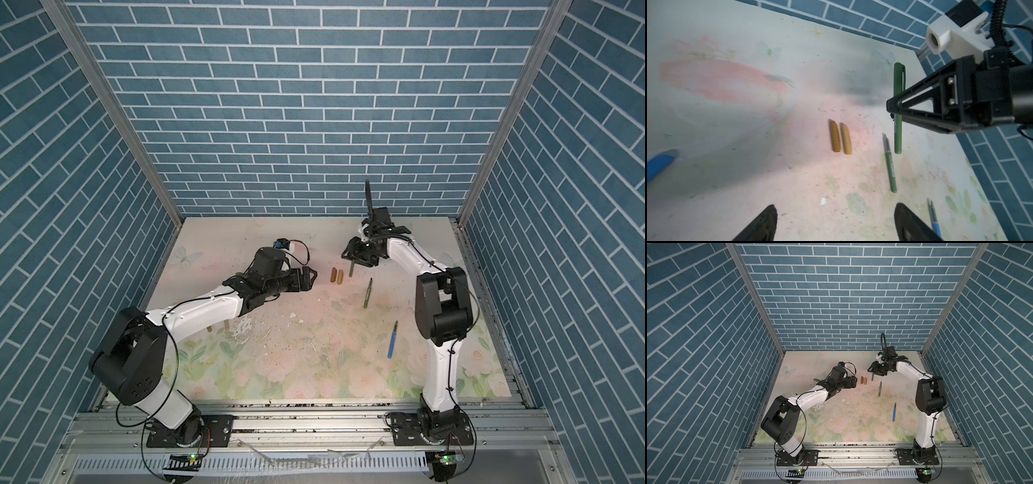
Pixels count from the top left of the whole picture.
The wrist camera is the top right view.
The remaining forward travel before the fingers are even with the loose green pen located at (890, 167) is seven inches.
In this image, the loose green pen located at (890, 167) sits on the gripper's right.
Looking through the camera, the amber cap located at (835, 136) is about ten inches away.
